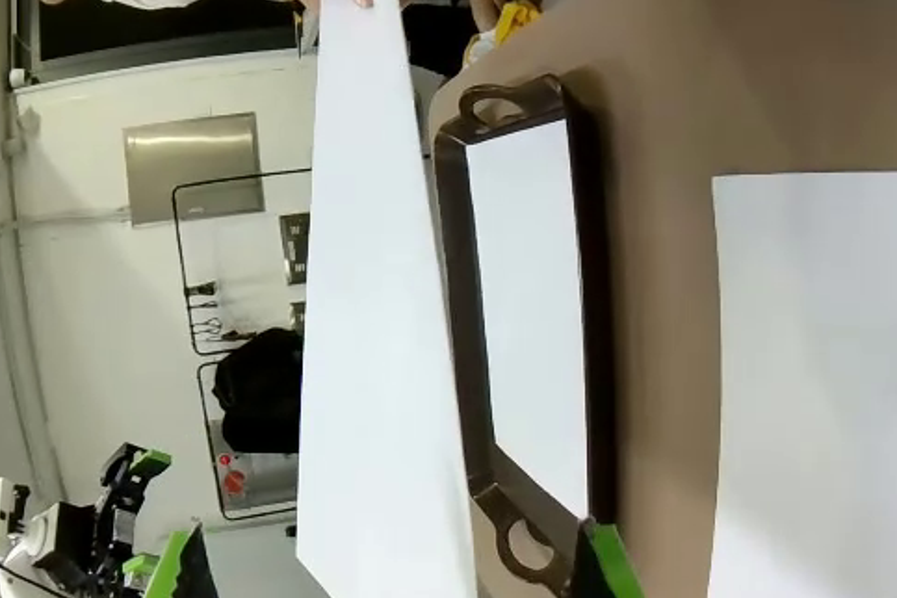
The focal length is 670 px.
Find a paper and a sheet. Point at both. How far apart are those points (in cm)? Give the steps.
Paper: pixel (849, 272), depth ≈ 21.8 cm
Sheet: pixel (522, 188), depth ≈ 50.8 cm
Gap in the image plane ≈ 12.0 cm
Depth gap = 50.8 − 21.8 = 29.0 cm
Distance = √(gap in the image plane² + depth gap²) = √(12.0² + 29.0²) = 31.4 cm
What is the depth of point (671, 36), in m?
0.30
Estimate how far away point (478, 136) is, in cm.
57.7
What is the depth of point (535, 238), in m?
0.50
